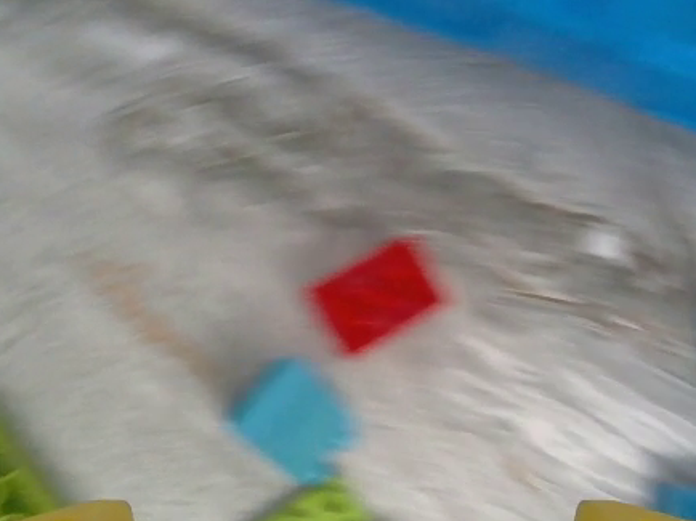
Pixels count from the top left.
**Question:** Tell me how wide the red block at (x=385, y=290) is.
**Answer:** roughly 0.030 metres

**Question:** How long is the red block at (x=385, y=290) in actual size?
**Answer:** roughly 0.044 metres

